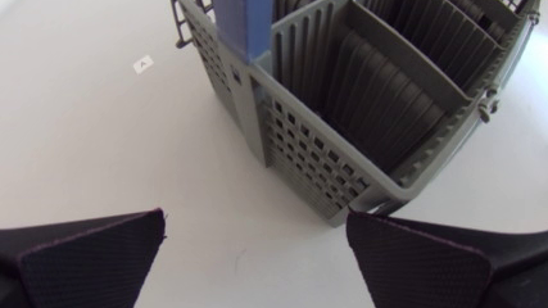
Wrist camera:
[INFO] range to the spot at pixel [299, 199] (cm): 19.6
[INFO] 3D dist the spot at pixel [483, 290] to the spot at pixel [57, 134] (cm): 30.4
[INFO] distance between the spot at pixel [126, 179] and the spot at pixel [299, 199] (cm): 13.1
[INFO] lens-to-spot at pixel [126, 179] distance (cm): 20.2
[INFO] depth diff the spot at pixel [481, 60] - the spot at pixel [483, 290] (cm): 8.9
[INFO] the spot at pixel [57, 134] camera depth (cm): 21.7
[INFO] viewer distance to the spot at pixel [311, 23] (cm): 12.4
